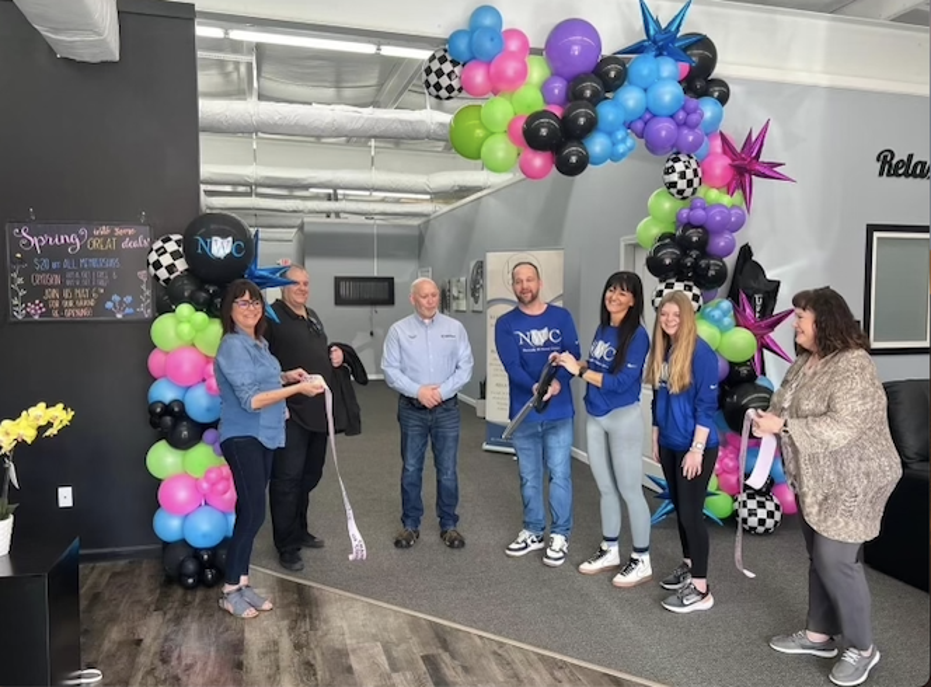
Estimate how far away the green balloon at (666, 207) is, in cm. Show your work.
Edge pixels: (649, 198), (676, 216)
Real size ≈ 20.5 cm
Size in the image = √((676 − 649)² + (216 − 198)²) = 32 px
Focal length ≈ 730 px
Depth = focal length × real size ÷ size in the image = 730 × 20.5 ÷ 32 = 467.7 cm
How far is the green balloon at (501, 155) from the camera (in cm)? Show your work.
Edge pixels: (499, 132), (499, 173)
Real size ≈ 22.9 cm
Size in the image = 173 − 132 = 41 px
Depth = focal length × real size ÷ size in the image = 730 × 22.9 ÷ 41 = 407.7 cm
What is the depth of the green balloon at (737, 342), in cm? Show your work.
Edge pixels: (718, 344), (757, 344)
Real size ≈ 22.6 cm
Size in the image = 757 − 718 = 39 px
Depth = focal length × real size ÷ size in the image = 730 × 22.6 ÷ 39 = 423.0 cm
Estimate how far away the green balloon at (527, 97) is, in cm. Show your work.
Edge pixels: (511, 104), (542, 94)
Real size ≈ 18.0 cm
Size in the image = √((542 − 511)² + (104 − 94)²) = 33 px
Depth = focal length × real size ÷ size in the image = 730 × 18.0 ÷ 33 = 398.2 cm
